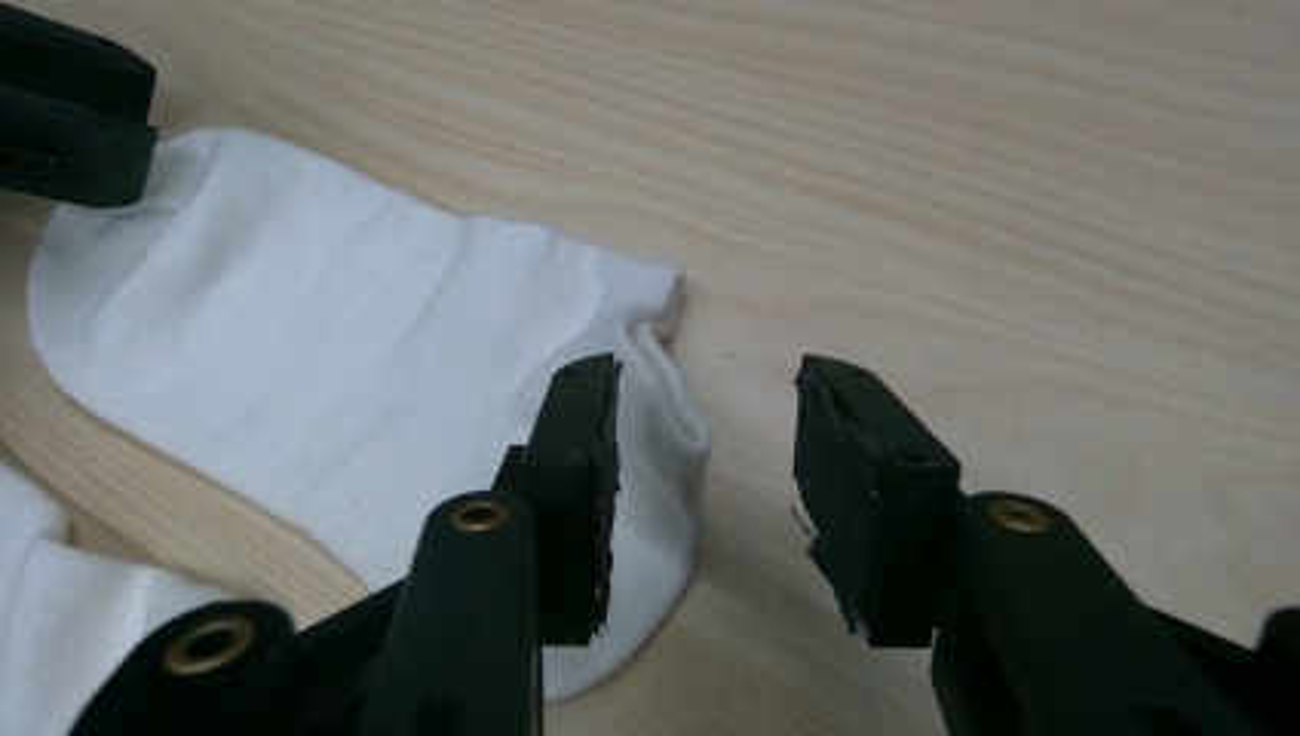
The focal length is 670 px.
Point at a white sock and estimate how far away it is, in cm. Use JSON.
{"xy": [314, 329], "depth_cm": 16.0}
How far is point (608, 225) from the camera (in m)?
0.166
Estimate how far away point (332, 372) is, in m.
0.153
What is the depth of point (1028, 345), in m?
0.139
